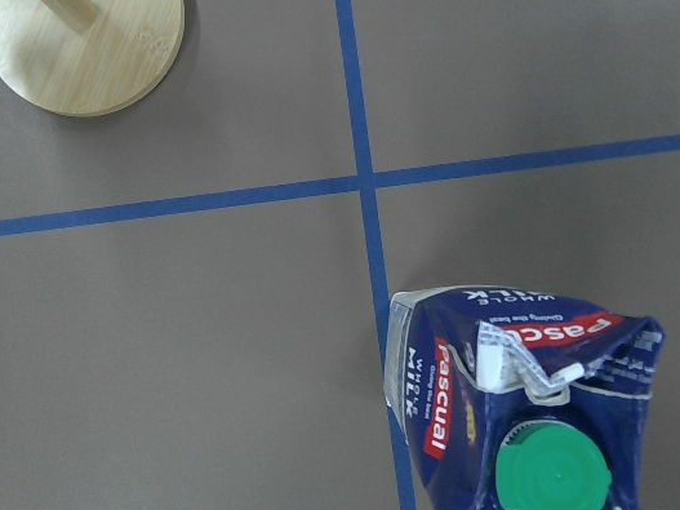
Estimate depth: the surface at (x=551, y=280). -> 372 mm
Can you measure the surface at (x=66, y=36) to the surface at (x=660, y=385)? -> 423 mm
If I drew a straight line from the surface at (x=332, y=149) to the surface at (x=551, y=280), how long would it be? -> 159 mm
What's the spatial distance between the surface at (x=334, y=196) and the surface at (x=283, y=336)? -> 93 mm
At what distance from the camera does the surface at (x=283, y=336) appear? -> 371 mm
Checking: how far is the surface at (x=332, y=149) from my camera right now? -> 377 mm
